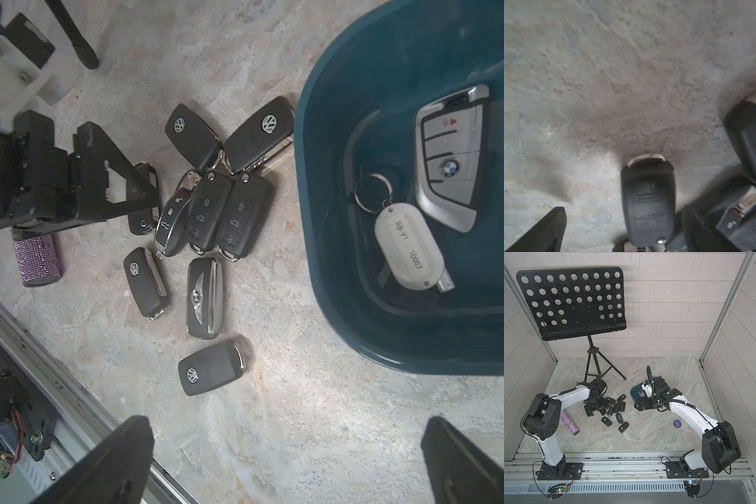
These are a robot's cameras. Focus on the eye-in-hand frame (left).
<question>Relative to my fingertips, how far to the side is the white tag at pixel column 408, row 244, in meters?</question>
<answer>Right: 0.08 meters</answer>
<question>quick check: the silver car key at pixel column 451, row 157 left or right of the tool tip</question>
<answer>Right</answer>
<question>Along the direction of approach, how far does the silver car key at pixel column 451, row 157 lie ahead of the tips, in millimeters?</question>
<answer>Around 117 millimeters</answer>
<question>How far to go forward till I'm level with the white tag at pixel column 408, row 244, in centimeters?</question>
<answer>Around 10 centimeters</answer>
